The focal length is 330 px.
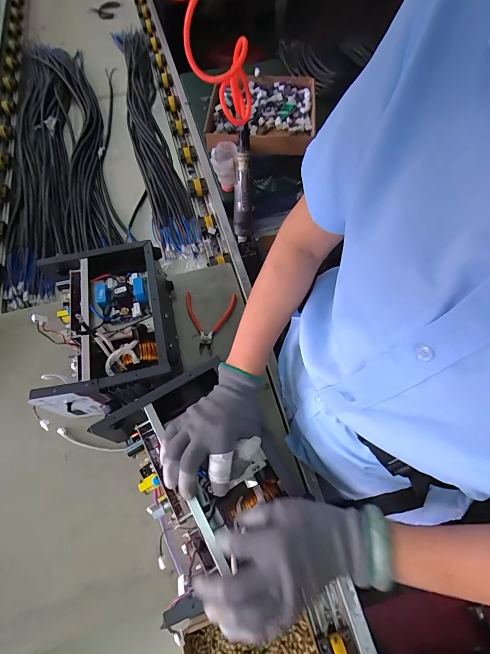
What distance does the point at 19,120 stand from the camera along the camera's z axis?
3.603 ft

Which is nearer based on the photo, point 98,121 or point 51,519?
point 51,519

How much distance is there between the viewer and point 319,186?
1.069 ft

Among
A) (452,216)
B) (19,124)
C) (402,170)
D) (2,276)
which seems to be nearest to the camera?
(452,216)

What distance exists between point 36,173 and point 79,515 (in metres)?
0.983

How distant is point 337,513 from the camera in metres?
0.340

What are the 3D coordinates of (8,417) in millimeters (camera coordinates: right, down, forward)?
(-450, 172, 621)

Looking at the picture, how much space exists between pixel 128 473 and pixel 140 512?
0.211 feet

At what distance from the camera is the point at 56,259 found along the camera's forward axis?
1.939 feet

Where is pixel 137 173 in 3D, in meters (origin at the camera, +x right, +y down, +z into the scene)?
(-0.380, -0.542, 1.151)

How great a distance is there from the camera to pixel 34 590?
1.631 feet

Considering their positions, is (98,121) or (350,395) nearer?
(350,395)

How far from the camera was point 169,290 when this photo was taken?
713 mm

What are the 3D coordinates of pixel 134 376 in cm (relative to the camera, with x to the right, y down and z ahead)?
(-16.5, 7.4, 48.9)

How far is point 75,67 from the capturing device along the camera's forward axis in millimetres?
1309

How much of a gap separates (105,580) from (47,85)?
150.3cm

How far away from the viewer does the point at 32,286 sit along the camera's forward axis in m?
0.807

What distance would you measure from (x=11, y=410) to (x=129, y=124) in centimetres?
95.8

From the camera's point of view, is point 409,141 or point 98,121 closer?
point 409,141

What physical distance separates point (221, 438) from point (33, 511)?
396 millimetres

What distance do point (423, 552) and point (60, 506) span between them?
542 millimetres

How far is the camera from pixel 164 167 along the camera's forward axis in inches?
40.19

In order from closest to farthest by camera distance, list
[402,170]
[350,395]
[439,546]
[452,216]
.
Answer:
[452,216] < [402,170] < [350,395] < [439,546]
